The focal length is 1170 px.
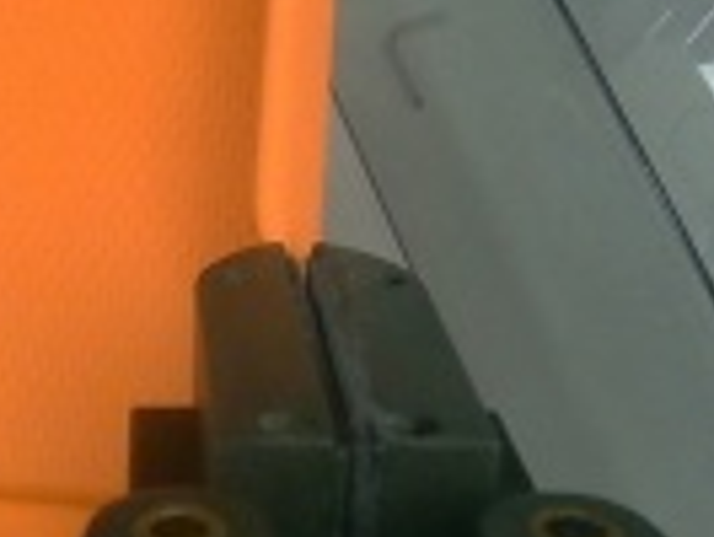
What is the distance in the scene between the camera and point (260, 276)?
93 mm

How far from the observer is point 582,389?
0.211 meters

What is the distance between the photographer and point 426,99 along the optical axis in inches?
9.16

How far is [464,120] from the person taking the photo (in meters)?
0.220

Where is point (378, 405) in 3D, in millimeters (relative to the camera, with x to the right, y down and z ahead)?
(1, 9, 76)

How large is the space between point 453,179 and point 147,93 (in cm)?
11.4

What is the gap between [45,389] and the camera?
0.122 m

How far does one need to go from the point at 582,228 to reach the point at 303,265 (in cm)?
10.4

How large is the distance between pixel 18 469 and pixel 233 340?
0.165ft

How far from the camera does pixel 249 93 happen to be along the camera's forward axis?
122 millimetres

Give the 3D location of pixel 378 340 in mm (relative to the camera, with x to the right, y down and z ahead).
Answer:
(1, 5, 84)

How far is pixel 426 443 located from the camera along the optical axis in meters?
0.073

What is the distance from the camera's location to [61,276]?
4.90 inches

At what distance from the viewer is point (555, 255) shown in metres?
0.205

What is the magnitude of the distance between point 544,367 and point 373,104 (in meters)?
0.072

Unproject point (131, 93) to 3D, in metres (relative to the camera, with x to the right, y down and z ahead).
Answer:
(-0.025, -0.019, 0.127)

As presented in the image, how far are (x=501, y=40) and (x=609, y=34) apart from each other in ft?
0.373
